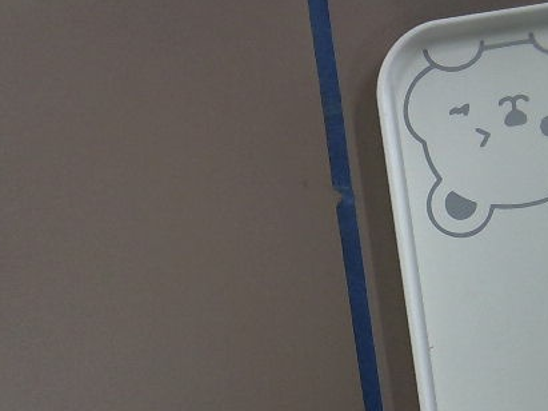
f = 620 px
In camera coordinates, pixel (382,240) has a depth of 33 centimetres.
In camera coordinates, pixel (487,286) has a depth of 33 centimetres.
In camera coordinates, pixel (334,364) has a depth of 33 centimetres.
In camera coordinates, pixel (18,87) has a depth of 32 centimetres.
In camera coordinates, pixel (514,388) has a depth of 33 centimetres.
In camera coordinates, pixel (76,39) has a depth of 32 centimetres.
